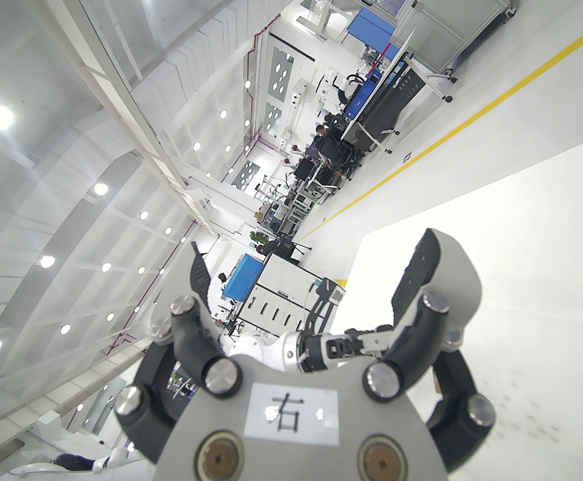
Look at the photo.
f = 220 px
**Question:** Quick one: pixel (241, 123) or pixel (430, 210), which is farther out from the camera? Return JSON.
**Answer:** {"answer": "pixel (241, 123)"}

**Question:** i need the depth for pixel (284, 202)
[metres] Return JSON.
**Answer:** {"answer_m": 5.41}

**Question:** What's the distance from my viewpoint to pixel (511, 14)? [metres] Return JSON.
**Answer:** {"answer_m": 1.80}

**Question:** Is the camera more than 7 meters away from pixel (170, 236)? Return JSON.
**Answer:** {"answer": false}

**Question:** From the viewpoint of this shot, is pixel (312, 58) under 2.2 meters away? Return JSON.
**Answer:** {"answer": false}

